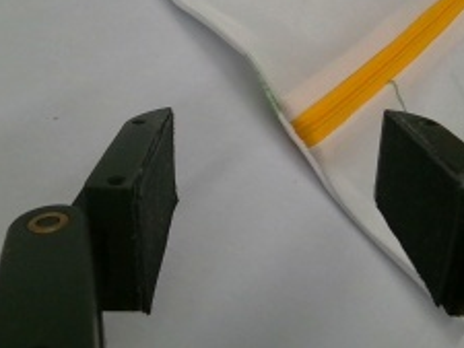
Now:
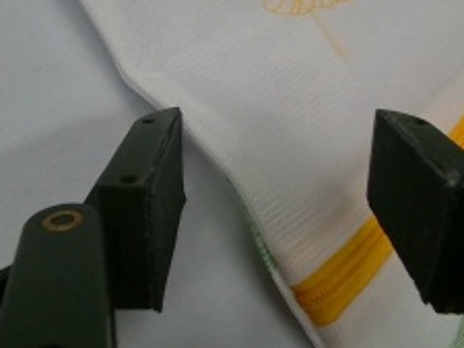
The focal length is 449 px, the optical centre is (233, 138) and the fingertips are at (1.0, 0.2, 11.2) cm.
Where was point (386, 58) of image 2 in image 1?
out of view
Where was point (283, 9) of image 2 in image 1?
out of view
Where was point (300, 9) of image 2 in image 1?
out of view
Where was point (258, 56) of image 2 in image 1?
out of view
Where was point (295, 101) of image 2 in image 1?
[288, 18]
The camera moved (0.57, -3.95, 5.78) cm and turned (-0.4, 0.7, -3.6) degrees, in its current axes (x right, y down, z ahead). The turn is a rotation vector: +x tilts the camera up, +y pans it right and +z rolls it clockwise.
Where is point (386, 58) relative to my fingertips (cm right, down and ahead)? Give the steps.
Match in image 1: out of view, so can't triangulate
Depth by eye ≈ 14.7 cm
Right of the camera = (x - centre x) × depth / focal length = (386 - 233) × 14.7 / 449 = 5.0 cm
Down from the camera = (y - centre y) × depth / focal length = (58 - 138) × 14.7 / 449 = -2.6 cm
From the fingertips = (right, down, depth) - fingertips = (5.0, -2.6, 14.7) - (1.0, 0.2, 11.2) = (4.0, -2.8, 3.5) cm
Is that point where the fingertips would close? no
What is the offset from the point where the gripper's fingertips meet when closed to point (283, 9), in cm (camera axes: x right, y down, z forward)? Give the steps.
Match in image 1: out of view, so can't triangulate
Depth by eye ≈ 14.0 cm
Right of the camera = (x - centre x) × depth / focal length = (283 - 233) × 14.0 / 449 = 1.6 cm
Down from the camera = (y - centre y) × depth / focal length = (9 - 138) × 14.0 / 449 = -4.0 cm
From the fingertips = (right, down, depth) - fingertips = (1.6, -4.0, 14.0) - (1.0, 0.2, 11.2) = (0.6, -4.2, 2.8) cm
Is that point where the fingertips would close? no
